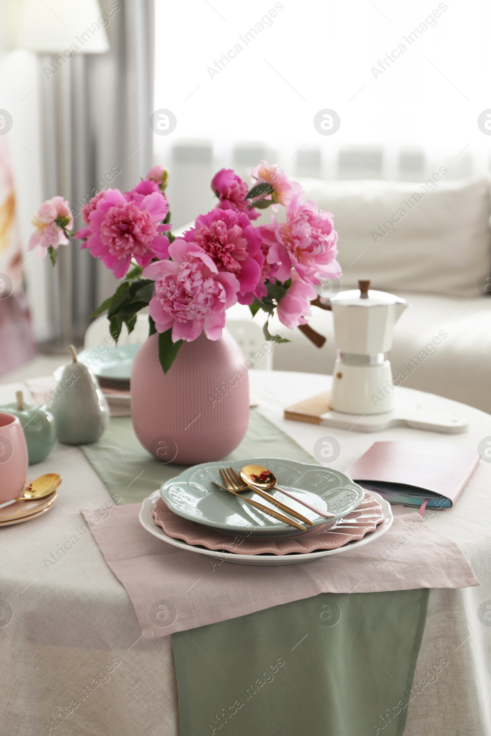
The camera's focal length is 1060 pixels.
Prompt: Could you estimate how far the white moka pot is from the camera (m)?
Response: About 1.65 m

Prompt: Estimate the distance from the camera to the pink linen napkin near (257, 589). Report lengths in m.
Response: About 1.13 m

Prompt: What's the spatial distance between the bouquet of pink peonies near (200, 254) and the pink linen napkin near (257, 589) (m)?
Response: About 0.40 m

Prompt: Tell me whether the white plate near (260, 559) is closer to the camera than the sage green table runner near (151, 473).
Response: Yes

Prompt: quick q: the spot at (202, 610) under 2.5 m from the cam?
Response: Yes

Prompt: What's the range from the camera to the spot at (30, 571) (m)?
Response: About 1.16 m

